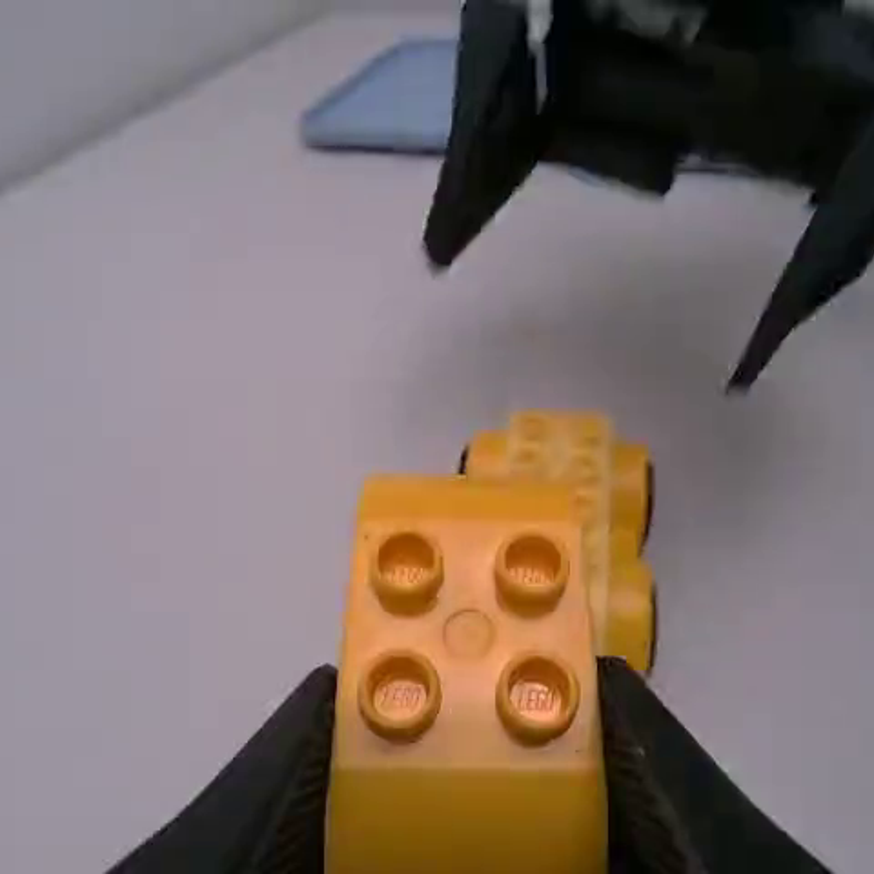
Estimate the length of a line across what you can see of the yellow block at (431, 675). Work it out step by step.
True size ≈ 3.1 cm
Edges: (339, 675), (594, 675)
Size in pixels = 594 − 339 = 255 px
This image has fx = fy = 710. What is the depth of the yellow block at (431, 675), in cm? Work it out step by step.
Distance from the camera = focal length × true size / size in pixels = 710 × 3.1 / 255 = 8.6 cm
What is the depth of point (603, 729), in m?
0.08
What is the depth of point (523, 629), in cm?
8.9
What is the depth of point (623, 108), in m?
0.23
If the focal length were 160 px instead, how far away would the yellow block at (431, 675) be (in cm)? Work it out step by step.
Distance from the camera = focal length × true size / size in pixels = 160 × 3.1 / 255 = 1.9 cm
